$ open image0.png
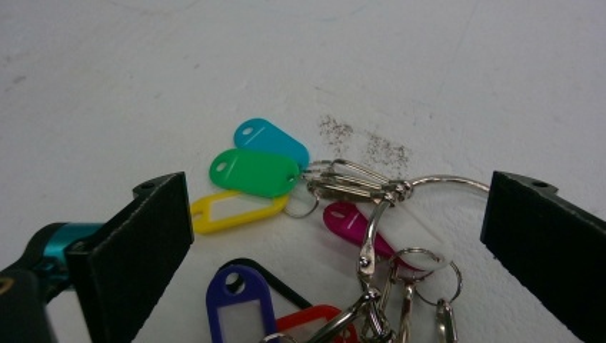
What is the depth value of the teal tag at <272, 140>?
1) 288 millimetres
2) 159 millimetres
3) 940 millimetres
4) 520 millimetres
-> 2
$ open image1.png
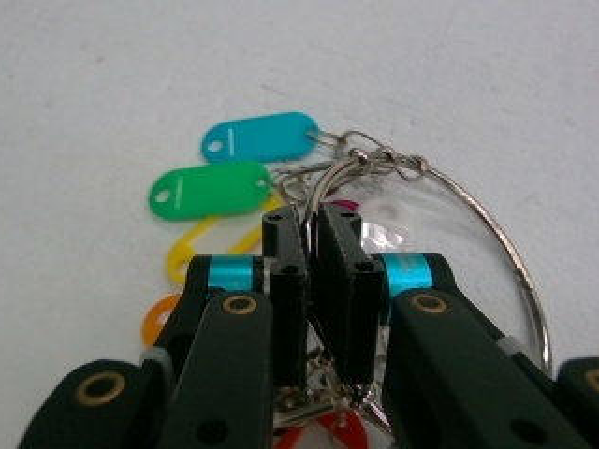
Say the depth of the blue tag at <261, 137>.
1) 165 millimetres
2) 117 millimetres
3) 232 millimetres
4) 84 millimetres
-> 1
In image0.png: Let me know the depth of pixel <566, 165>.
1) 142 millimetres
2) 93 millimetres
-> 1
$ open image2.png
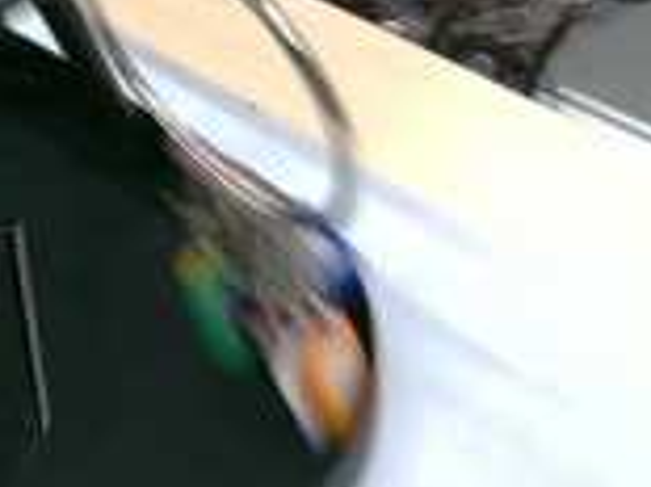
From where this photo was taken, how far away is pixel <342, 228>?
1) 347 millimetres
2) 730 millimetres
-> 1
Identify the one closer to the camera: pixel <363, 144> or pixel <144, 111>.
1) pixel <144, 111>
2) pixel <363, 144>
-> 1
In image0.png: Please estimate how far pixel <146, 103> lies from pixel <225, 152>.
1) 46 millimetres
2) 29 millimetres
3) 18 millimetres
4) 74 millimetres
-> 4
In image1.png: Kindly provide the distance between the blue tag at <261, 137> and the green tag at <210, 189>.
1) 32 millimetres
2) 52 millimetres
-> 1
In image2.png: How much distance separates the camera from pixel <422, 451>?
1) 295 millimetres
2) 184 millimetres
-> 1
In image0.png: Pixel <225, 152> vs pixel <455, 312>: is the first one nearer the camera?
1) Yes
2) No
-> 2
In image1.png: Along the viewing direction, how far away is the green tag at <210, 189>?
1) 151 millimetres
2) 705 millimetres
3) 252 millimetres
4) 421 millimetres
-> 1
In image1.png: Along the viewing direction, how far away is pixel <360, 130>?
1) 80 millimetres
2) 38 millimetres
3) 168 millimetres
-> 3
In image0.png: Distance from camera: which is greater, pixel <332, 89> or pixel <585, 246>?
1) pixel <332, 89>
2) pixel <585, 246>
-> 1
